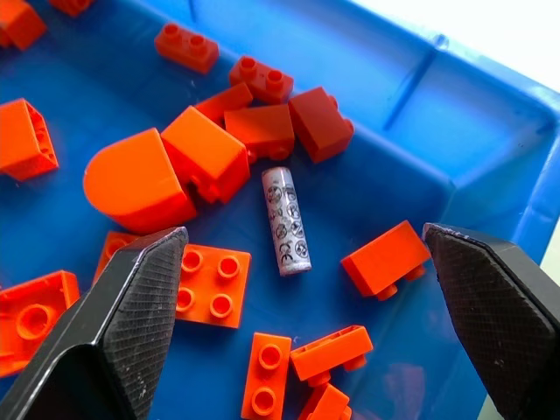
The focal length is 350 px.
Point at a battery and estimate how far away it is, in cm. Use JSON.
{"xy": [287, 220], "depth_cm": 15.0}
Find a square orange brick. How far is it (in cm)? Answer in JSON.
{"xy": [206, 157], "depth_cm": 14.2}
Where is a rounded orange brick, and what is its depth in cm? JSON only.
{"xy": [131, 185], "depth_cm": 13.1}
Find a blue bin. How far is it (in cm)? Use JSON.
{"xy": [419, 166], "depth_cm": 17.6}
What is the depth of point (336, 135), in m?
0.17
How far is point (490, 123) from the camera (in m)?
0.14
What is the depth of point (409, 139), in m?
0.17
